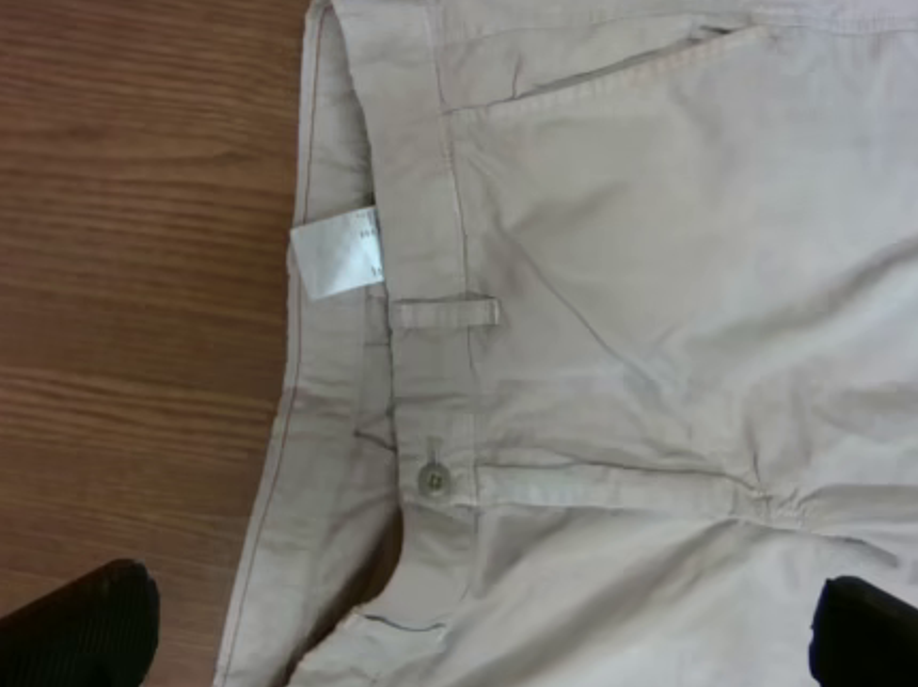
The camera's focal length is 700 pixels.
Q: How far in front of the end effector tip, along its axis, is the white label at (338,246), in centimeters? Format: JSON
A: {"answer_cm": 26.8}
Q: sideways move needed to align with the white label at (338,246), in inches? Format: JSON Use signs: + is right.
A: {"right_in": -3.0}
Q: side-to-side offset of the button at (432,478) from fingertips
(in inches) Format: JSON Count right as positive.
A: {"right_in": -1.2}
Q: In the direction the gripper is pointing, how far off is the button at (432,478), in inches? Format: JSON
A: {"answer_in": 9.1}
